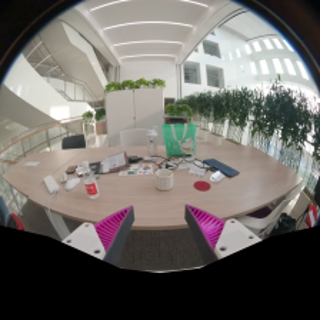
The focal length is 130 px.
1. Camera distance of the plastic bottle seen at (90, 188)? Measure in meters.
Roughly 0.471 meters
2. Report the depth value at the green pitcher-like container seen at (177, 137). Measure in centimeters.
Roughly 91.2 centimeters
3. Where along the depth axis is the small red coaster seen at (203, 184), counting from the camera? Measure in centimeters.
Roughly 59.9 centimeters
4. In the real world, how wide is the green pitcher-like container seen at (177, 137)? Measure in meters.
Roughly 0.225 meters
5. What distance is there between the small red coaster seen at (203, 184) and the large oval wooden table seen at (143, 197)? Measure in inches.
Roughly 12.0 inches
